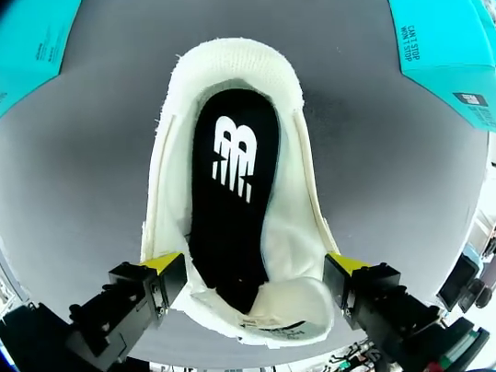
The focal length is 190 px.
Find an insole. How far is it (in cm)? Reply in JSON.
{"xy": [237, 129], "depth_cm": 12.3}
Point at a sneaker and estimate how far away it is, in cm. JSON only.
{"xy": [234, 203], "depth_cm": 13.5}
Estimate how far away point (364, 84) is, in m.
0.163
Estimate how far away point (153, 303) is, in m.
0.065
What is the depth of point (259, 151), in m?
0.126
